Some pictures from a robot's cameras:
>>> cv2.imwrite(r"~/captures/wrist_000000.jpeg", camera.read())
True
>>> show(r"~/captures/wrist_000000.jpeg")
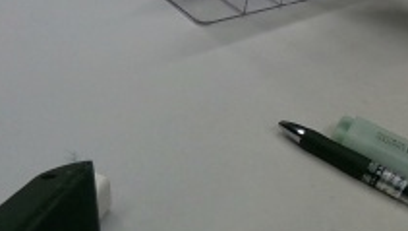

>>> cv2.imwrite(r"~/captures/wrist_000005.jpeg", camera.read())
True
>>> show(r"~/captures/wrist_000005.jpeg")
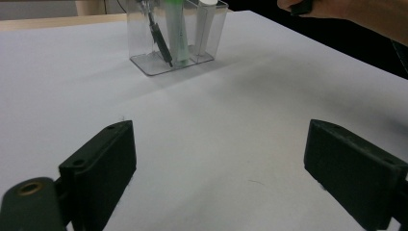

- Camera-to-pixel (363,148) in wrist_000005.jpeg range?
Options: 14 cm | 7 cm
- 7 cm
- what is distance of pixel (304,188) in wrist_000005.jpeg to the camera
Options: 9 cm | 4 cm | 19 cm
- 19 cm
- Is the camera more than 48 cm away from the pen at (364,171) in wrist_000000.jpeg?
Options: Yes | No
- No
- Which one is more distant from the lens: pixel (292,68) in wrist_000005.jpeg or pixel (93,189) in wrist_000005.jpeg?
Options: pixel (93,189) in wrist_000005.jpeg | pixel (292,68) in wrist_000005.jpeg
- pixel (292,68) in wrist_000005.jpeg
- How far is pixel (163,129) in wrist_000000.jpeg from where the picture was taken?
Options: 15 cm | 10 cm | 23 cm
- 23 cm
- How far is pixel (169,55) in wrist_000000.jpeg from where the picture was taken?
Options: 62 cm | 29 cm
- 29 cm
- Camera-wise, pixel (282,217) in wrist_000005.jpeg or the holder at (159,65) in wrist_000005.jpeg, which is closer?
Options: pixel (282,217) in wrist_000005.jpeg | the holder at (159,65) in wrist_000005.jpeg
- pixel (282,217) in wrist_000005.jpeg
